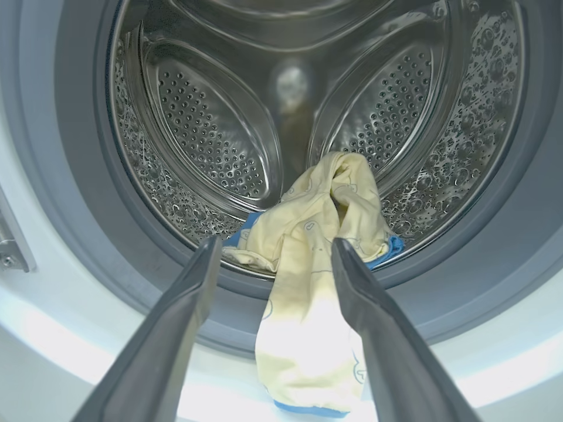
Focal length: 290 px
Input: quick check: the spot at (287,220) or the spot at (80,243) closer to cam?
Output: the spot at (80,243)
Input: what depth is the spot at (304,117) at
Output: 46.4 centimetres
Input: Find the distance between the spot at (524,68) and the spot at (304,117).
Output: 30.9 centimetres
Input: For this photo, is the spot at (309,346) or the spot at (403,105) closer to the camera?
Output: the spot at (309,346)
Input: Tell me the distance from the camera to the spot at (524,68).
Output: 18.7 centimetres
